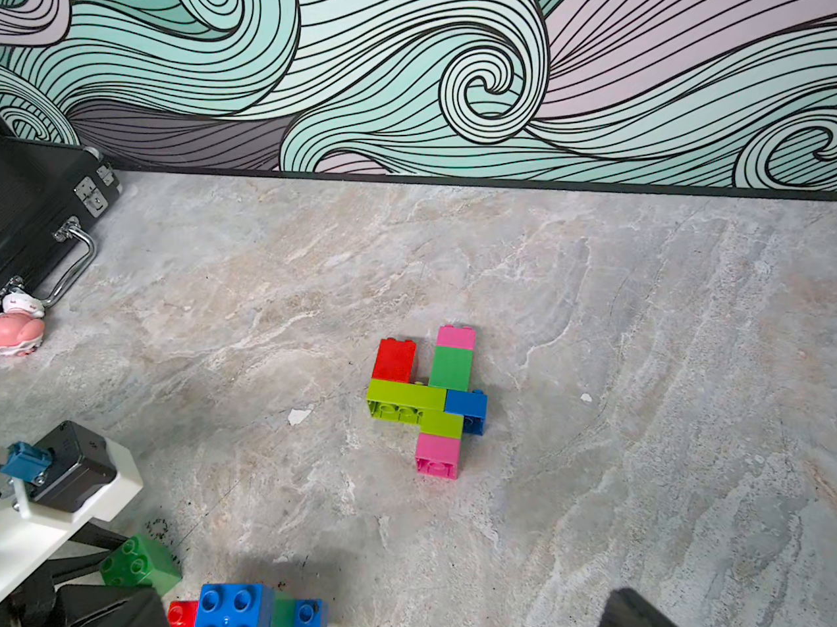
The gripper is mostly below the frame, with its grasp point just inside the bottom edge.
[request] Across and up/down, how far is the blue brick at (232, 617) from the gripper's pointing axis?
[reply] Go 0.069 metres left and 0.112 metres down.
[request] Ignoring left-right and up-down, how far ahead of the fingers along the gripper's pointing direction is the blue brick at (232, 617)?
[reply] 0.078 metres in the pointing direction.
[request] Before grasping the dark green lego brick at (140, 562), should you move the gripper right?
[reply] no
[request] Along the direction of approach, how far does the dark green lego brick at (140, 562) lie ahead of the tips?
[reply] 0.163 metres more.
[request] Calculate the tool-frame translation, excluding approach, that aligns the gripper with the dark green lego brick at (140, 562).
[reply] You'd move 0.170 metres left and 0.176 metres down.
